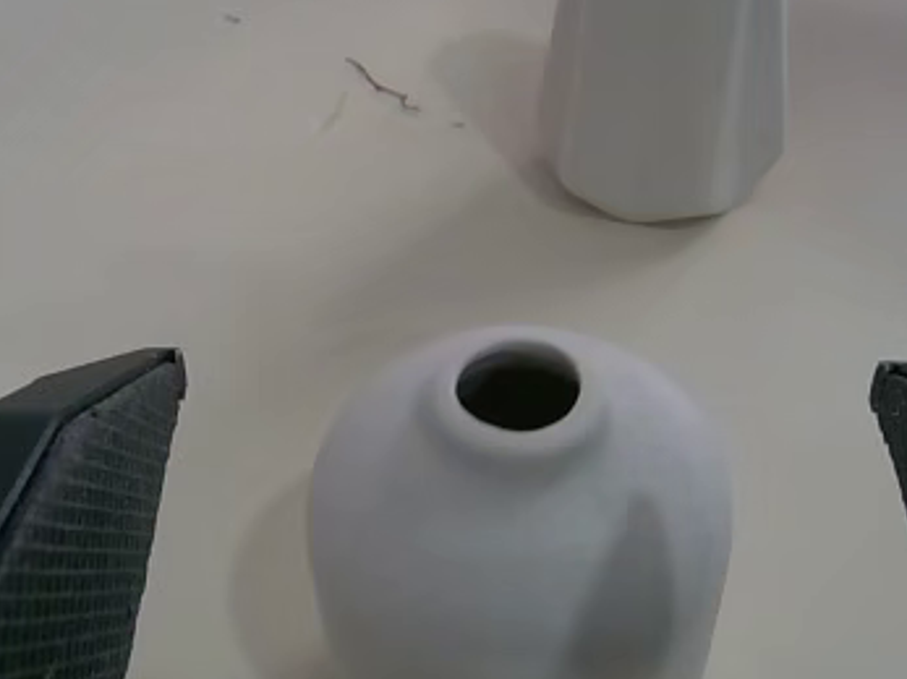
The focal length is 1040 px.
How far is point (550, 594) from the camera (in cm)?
13.3
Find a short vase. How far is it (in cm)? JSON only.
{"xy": [518, 583], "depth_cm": 13.4}
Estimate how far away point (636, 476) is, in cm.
14.3
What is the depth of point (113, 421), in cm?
8.4
